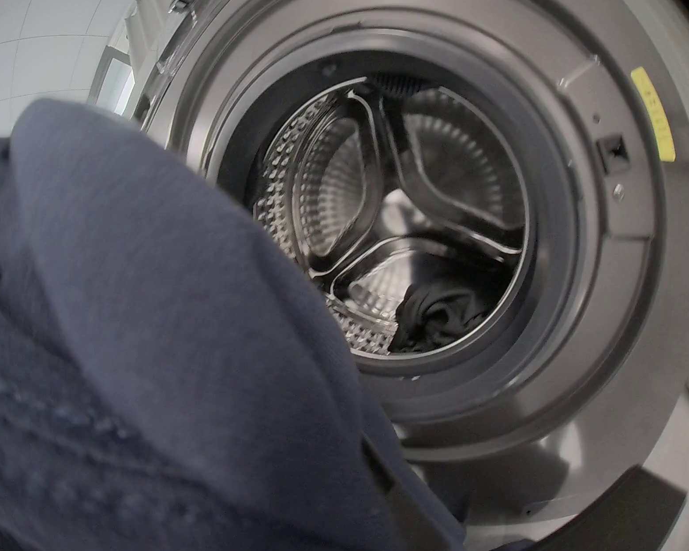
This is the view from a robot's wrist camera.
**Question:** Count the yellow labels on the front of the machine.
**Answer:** There is one yellow label.

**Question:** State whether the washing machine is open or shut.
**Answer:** It is open.

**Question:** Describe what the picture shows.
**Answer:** A bluish-grey piece of fabric is in front of a grey front-loading washing machine with a dark cloth lying in its metal drum.

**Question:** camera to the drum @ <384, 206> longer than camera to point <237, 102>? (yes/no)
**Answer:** yes

